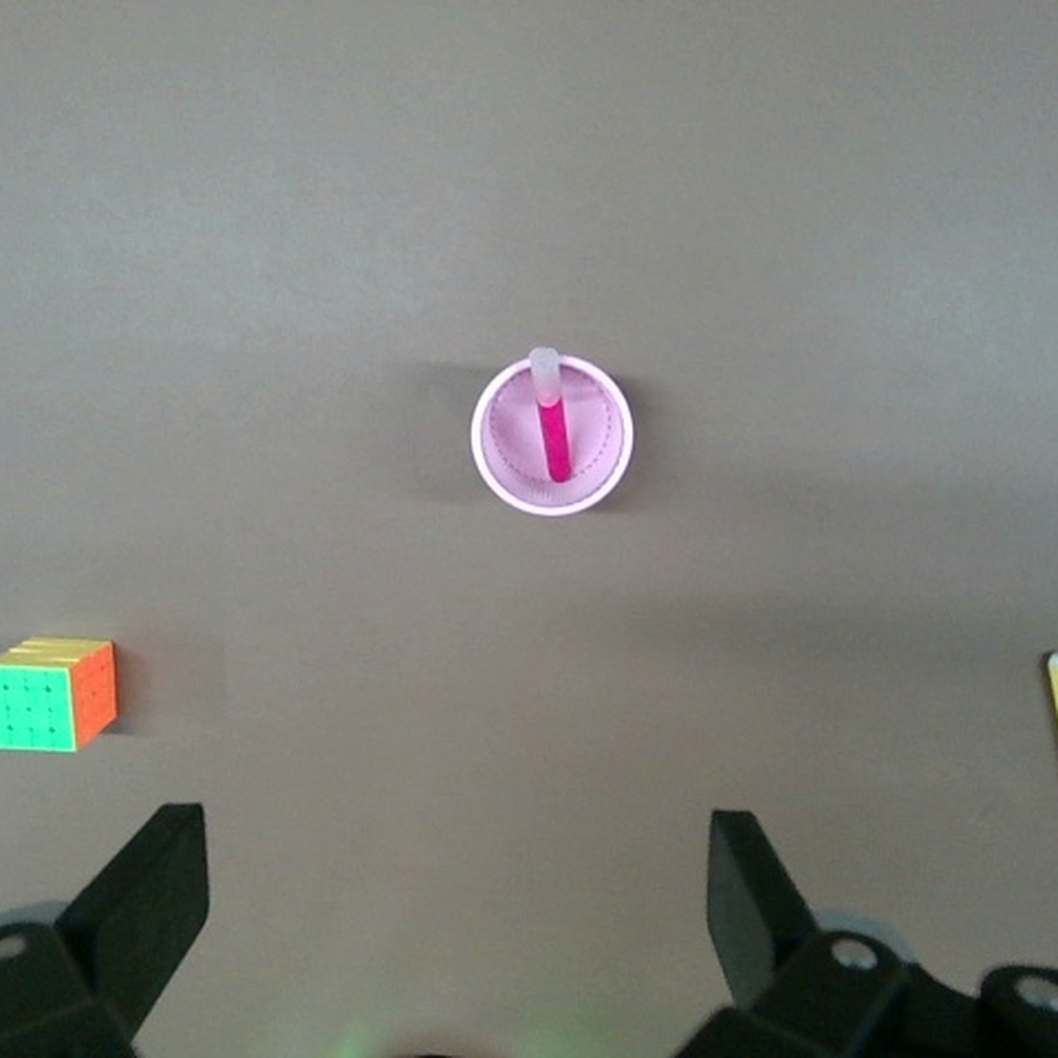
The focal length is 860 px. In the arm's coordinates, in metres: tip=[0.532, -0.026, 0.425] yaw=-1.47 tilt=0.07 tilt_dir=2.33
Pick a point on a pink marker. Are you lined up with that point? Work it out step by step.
Pink marker: pixel (545, 375)
Going straight down, the gripper lands at: (532, 546)
Gap right in the picture ≈ 0.012 m
Gap up in the picture ≈ 0.108 m
Picture right, in the arm's axes = (cos(yaw), sin(yaw)) = (cos(-1.47), sin(-1.47)) = (0.101, -0.995)
Picture up, in the arm's axes = (-sin(yaw), cos(yaw)) = (0.995, 0.101)
Move = gap right × picture right + gap up × picture up = 0.012 × (0.101, -0.995) + 0.108 × (0.995, 0.101) = (0.109, -0.001) m
Goal = tip + move = (0.532, -0.026) + (0.109, -0.001) = (0.641, -0.027) m
Distance to move = √(0.109² + (-0.001)²) = 0.109 m
Lined up (within 0.02 m)? 0.109 ≥ 0.02, so no
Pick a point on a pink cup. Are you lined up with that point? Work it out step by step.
Pink cup: pixel (508, 441)
Going straight down, the gripper lands at: (532, 546)
Gap right in the picture ≈ -0.015 m
Gap up in the picture ≈ 0.072 m
Picture right, in the arm's axes = (cos(yaw), sin(yaw)) = (cos(-1.47), sin(-1.47)) = (0.101, -0.995)
Picture up, in the arm's axes = (-sin(yaw), cos(yaw)) = (0.995, 0.101)
Move = gap right × picture right + gap up × picture up = -0.015 × (0.101, -0.995) + 0.072 × (0.995, 0.101) = (0.070, 0.022) m
Goal = tip + move = (0.532, -0.026) + (0.070, 0.022) = (0.602, -0.004) m
Distance to move = √(0.070² + 0.022²) = 0.073 m
Lined up (within 0.02 m)? 0.073 ≥ 0.02, so no
